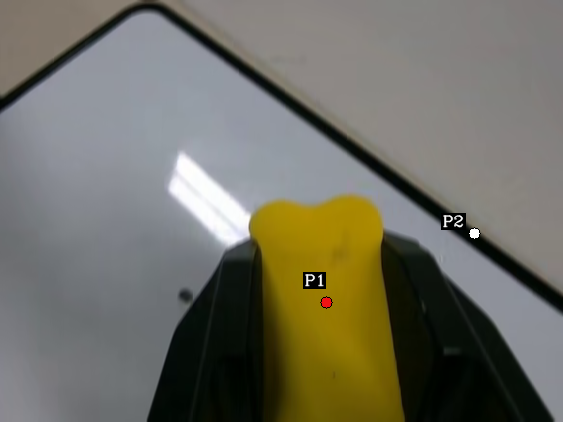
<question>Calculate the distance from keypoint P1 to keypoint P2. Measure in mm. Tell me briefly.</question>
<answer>roughly 71 mm</answer>
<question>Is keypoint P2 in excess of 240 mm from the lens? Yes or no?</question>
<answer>No</answer>
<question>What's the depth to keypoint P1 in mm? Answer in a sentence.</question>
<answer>Keypoint P1 sits about 87 mm away.</answer>
